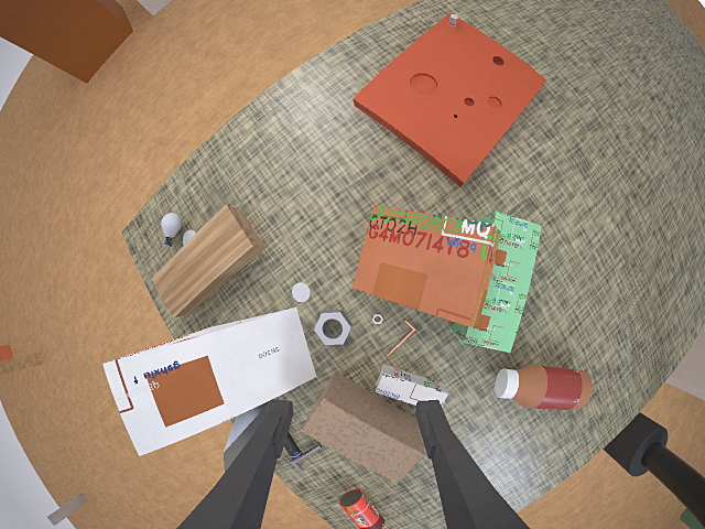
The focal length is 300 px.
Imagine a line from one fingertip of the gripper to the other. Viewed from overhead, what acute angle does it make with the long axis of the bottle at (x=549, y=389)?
11°

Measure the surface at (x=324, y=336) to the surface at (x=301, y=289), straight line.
5.5 cm

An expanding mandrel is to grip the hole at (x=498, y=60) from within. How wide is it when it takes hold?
1.5 cm

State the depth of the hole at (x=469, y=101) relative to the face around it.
0.6 cm

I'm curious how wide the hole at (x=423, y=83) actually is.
3.0 cm

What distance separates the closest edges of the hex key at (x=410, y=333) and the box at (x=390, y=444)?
4.6 cm

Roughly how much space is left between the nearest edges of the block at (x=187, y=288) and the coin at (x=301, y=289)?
5.1 cm

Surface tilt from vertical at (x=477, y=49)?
90°

